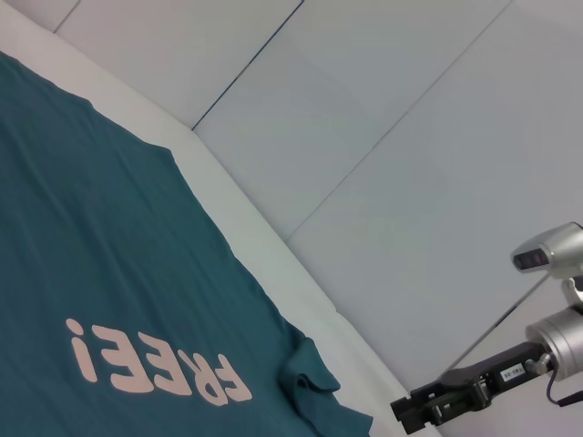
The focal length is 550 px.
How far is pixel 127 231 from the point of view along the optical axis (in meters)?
0.528

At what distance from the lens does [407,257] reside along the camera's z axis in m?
0.960

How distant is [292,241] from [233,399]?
0.661m

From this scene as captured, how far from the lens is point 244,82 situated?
123.5 centimetres

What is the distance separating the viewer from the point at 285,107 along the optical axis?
1.165 meters

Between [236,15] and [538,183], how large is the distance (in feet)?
2.202

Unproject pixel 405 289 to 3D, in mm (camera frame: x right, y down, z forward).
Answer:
(205, 115, 947)

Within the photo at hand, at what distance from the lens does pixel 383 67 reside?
1.075 metres

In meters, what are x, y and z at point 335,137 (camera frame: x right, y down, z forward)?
(0.099, -0.168, 1.090)

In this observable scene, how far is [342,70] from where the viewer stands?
3.667 feet

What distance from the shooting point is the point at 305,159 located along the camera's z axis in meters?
1.111

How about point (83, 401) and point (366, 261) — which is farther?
point (366, 261)

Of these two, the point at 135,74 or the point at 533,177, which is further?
the point at 135,74

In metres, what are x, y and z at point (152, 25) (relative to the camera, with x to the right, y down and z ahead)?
(-0.252, -0.373, 1.060)

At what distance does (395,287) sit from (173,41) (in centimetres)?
64.2

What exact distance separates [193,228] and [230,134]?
22.27 inches

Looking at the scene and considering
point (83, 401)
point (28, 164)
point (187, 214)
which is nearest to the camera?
point (83, 401)

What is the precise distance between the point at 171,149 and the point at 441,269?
50.0cm

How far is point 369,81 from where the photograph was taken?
1.082 metres

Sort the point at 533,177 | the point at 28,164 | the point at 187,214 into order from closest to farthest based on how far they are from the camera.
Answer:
the point at 28,164
the point at 187,214
the point at 533,177

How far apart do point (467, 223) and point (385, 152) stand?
0.205 m

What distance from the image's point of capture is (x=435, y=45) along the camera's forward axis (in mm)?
1033
